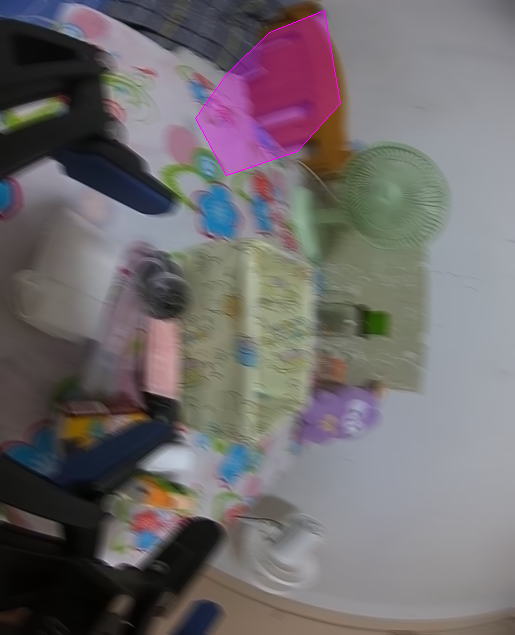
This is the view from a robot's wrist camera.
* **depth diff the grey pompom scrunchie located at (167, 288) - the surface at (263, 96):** -20.9 inches
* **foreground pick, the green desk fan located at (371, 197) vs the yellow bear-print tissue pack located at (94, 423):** the yellow bear-print tissue pack
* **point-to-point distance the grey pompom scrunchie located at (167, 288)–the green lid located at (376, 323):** 18.2 inches
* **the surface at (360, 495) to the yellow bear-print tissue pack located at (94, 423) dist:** 32.3 inches
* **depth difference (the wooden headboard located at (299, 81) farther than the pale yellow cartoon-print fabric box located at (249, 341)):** 17.3 inches
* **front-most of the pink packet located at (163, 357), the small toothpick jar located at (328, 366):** the pink packet
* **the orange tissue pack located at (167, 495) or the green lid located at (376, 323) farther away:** the green lid
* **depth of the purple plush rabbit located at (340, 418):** 23.7 inches
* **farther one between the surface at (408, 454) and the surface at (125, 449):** the surface at (408, 454)
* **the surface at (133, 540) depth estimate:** 8.7 inches
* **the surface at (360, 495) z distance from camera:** 27.1 inches
